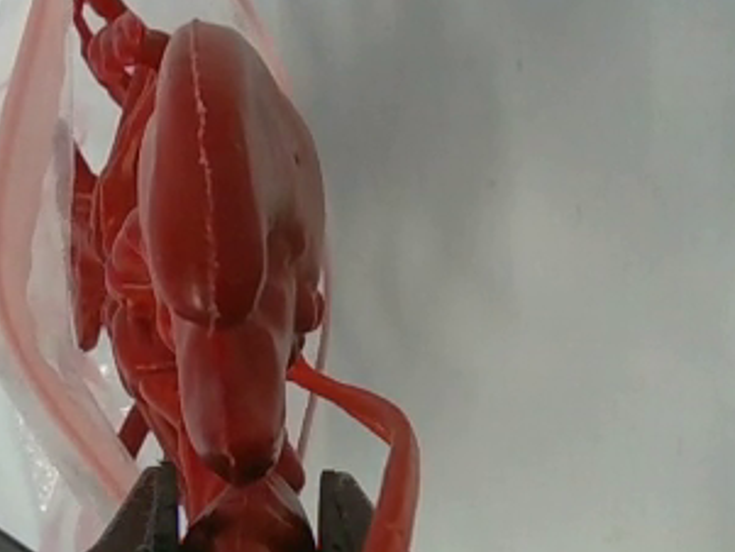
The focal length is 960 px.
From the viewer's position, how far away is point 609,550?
0.953 feet

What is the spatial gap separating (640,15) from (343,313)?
5.77 inches

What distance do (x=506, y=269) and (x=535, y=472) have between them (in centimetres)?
6.6

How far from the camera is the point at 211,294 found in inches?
4.49

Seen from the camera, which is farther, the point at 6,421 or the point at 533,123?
the point at 6,421

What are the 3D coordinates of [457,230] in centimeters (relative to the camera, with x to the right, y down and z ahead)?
(2.6, -1.3, 29.5)

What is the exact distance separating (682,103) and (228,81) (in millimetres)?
147

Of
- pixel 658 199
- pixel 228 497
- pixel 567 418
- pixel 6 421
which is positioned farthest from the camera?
pixel 6 421

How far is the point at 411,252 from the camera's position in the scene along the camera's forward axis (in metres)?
0.311

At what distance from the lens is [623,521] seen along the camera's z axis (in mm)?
284

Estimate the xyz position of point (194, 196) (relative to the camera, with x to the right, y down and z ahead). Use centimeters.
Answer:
(-2.1, -1.0, 11.6)

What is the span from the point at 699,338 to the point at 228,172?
17.0 cm

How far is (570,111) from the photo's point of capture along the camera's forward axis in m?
0.258

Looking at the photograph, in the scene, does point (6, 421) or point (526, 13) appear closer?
point (526, 13)

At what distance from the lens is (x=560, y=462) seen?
0.294 m

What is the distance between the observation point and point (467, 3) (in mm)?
270

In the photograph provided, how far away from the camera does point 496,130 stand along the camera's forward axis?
10.82 inches

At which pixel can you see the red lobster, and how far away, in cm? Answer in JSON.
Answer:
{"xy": [218, 199], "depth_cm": 11.6}
